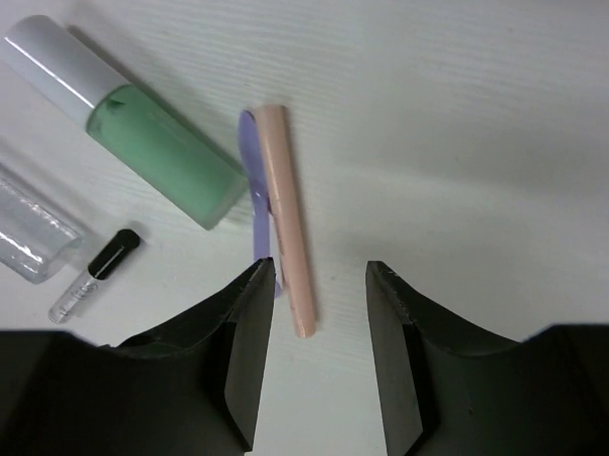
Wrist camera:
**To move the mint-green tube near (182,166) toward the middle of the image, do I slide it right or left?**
Right

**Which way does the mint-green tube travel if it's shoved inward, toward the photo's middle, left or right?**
Right

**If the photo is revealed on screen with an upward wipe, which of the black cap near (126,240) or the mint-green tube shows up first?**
The black cap

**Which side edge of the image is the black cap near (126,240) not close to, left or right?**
Right

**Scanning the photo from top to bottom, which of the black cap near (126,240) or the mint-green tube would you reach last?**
The black cap

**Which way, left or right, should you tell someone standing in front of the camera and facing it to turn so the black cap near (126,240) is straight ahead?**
Right

